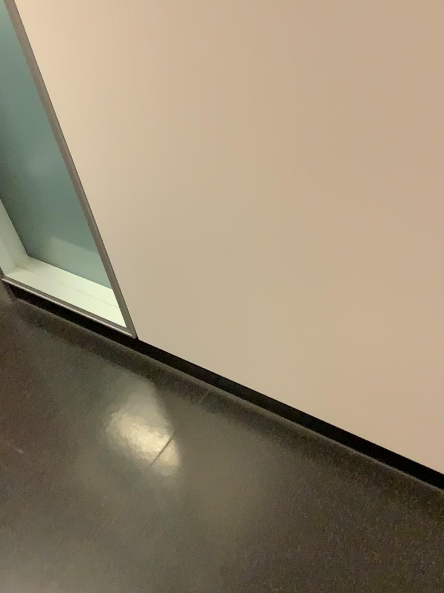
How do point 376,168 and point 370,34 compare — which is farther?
point 376,168

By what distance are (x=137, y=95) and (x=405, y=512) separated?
2.86ft

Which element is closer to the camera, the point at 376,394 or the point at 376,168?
the point at 376,168

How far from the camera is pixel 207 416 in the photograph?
1.47m

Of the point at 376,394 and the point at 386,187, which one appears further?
the point at 376,394

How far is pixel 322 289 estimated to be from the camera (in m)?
1.05

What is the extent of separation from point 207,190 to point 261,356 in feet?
1.25

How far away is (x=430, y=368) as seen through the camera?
103cm

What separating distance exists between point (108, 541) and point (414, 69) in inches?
39.7

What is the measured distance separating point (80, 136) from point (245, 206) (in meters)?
0.33

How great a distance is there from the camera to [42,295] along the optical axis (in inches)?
69.4

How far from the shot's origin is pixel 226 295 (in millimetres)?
1219

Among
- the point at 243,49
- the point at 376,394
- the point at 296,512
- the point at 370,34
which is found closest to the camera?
the point at 370,34

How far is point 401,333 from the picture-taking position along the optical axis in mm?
1018

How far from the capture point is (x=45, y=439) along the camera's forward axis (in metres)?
1.50

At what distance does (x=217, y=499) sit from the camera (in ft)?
4.36

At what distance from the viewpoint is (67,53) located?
1020 millimetres

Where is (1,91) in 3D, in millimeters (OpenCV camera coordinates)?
(-456, -421, 1385)

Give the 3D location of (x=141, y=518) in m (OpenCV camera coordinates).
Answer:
(-0.16, 0.44, 1.32)

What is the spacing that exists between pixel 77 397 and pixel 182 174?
28.2 inches

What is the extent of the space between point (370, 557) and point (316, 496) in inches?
5.9

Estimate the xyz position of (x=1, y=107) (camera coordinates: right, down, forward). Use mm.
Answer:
(-469, -400, 1426)

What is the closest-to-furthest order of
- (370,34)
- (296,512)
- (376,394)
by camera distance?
(370,34) < (376,394) < (296,512)
